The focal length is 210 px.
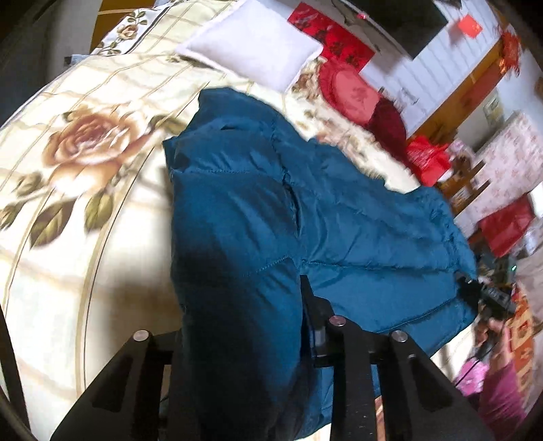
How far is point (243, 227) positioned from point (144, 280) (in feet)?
0.371

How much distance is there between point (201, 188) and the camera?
0.348 feet

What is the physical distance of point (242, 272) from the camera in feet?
0.288

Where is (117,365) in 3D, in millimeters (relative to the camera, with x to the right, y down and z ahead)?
(-52, 46, 44)

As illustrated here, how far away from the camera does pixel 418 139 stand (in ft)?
3.794

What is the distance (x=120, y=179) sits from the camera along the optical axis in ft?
0.584

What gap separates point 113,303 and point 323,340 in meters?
0.158

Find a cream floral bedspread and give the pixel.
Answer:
(85, 176)

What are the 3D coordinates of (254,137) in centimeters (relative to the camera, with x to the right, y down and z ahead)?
(-1.3, -7.0, 15.2)

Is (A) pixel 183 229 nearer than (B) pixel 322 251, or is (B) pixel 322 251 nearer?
(A) pixel 183 229

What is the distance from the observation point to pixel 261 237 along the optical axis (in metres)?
0.105

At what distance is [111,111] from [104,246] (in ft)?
0.746

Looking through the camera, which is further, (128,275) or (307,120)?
(307,120)

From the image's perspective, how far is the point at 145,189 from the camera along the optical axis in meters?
0.192

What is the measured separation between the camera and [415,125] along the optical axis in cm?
109.4

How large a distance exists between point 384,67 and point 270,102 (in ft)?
3.006

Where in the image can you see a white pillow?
(251,44)

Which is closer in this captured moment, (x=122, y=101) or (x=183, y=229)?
(x=183, y=229)

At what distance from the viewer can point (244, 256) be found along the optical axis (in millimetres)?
94
